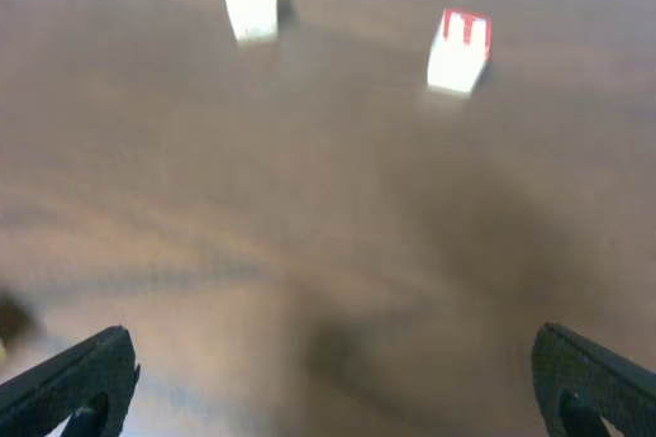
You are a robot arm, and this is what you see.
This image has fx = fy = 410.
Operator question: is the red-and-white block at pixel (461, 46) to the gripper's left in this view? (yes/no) no
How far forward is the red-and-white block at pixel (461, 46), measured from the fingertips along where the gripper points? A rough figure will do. 19 cm
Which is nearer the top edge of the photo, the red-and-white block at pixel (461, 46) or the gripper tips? the red-and-white block at pixel (461, 46)
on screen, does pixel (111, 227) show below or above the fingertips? above
